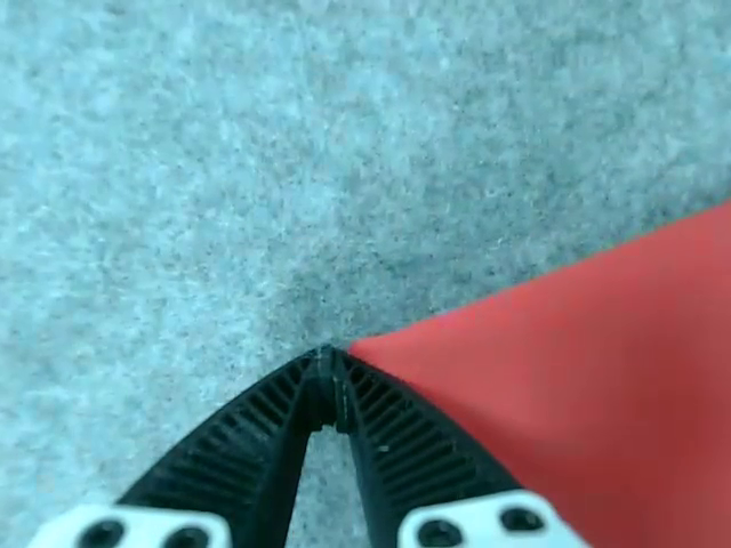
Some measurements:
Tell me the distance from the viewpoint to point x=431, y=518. 7.4cm
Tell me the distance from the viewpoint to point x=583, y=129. 12.1cm
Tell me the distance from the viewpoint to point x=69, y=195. 11.8cm
